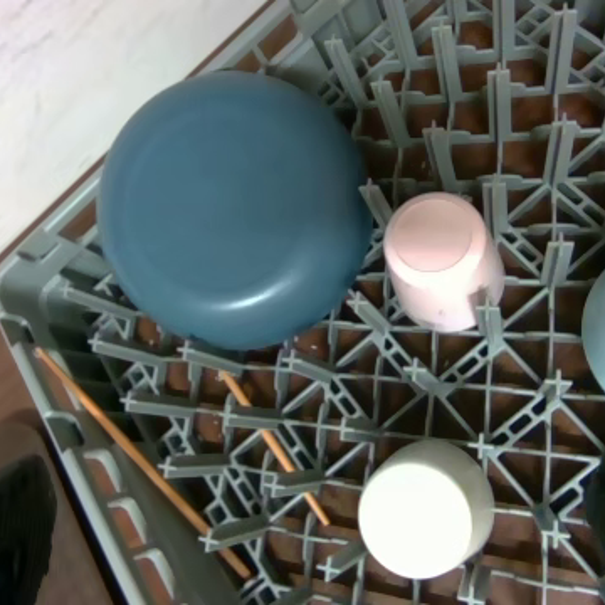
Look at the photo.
Along the approach axis, how far is the blue bowl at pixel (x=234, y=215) ahead of the jaws?
A. 22.5 inches B. 10.6 inches C. 47.5 inches D. 5.0 inches
Answer:
B
How far are the gripper fingertips from the white cup at pixel (x=427, y=496)?
A. 7.8 inches B. 15.8 inches C. 32.1 inches
Answer:
A
gripper has to go right for the blue bowl?
A. No B. Yes
Answer:
A
